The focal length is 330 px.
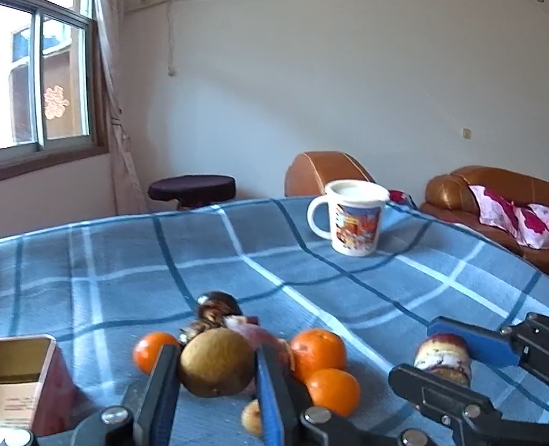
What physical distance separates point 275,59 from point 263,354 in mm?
2574

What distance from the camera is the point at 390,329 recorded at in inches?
11.89

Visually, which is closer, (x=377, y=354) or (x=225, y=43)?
(x=377, y=354)

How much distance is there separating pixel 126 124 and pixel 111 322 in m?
2.52

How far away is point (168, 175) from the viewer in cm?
251.8

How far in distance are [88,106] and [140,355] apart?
2289 millimetres

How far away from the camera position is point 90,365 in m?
0.22

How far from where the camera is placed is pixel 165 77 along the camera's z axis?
2.31 m

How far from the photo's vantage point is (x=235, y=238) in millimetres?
473

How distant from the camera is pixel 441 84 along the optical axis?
2.38m

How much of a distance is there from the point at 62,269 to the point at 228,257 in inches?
8.87

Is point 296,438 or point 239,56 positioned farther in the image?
point 239,56

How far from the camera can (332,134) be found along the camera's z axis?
8.153 ft

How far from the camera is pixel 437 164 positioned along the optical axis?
2.56 meters

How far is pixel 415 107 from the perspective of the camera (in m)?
2.43

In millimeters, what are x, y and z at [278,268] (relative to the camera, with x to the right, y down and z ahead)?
(6, 60, 427)

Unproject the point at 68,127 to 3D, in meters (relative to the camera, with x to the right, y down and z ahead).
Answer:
(-1.347, -0.705, 1.821)

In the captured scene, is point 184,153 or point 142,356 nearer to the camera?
point 142,356

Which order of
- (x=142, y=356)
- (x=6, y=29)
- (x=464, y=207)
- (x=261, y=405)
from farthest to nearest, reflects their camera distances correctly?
1. (x=464, y=207)
2. (x=6, y=29)
3. (x=142, y=356)
4. (x=261, y=405)

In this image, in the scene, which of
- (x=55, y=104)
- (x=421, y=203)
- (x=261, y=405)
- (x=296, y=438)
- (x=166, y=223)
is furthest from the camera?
(x=421, y=203)

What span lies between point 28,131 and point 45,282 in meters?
1.62

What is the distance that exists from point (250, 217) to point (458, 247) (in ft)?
1.06

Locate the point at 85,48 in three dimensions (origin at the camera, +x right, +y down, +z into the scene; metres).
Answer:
(-1.248, -1.318, 1.791)
